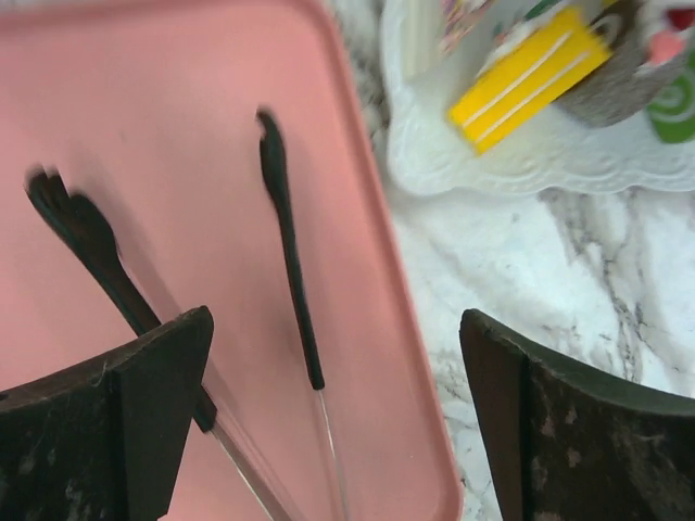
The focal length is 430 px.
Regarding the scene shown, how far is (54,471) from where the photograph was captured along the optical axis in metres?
0.064

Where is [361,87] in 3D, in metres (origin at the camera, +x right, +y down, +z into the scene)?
(0.005, -0.092, 0.222)

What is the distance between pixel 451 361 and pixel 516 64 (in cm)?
15.8

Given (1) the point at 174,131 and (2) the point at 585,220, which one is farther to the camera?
(2) the point at 585,220

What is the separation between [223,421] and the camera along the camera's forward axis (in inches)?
8.19

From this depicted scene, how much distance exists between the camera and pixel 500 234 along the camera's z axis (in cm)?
24.3

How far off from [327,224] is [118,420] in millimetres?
149

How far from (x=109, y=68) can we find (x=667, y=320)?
0.351 metres

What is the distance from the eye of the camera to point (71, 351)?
19.2 cm

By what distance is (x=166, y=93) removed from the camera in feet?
0.652

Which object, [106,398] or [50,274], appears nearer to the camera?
[106,398]

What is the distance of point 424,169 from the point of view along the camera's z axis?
0.698 ft

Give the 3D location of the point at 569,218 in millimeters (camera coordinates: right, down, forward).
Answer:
(131, -27, 253)

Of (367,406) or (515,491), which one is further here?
(367,406)

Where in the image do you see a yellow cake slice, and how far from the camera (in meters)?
[530, 77], 0.206 meters

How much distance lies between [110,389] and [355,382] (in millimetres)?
157

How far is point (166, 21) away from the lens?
199 mm

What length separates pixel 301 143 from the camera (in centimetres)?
21.2
